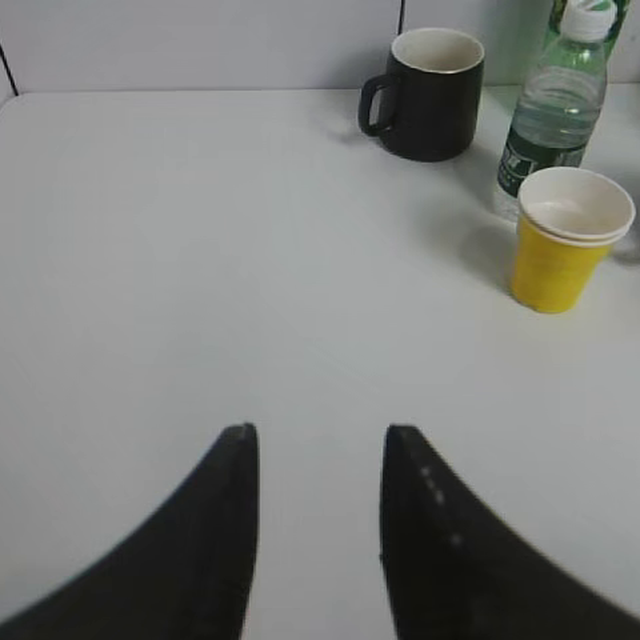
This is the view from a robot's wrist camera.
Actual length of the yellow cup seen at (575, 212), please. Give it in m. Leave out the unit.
0.097
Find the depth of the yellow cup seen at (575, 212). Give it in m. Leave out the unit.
0.452
